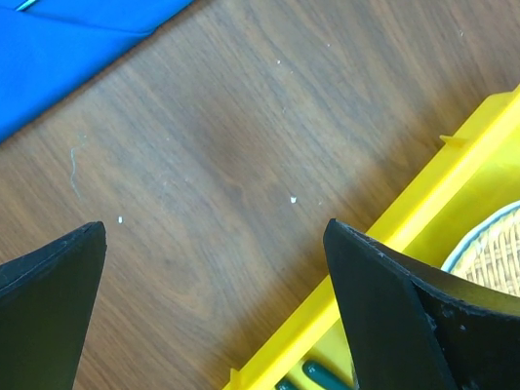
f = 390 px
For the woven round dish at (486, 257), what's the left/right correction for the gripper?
Around 18.5 cm right.

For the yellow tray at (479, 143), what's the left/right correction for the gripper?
Around 15.6 cm right.

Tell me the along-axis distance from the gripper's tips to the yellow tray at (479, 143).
Close to 8.0 cm.

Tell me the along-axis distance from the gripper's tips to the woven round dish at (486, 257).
Looks like 4.5 cm.

